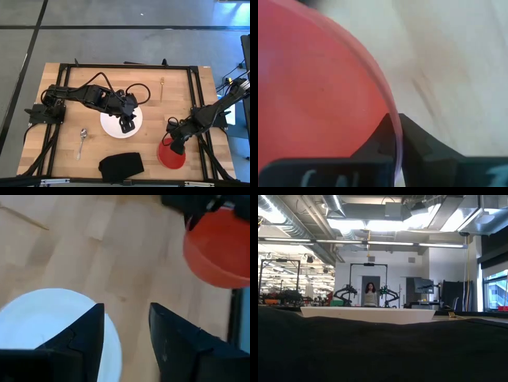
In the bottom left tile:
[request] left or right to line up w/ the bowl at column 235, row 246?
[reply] right
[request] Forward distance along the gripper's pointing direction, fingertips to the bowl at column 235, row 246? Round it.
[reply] 25 cm
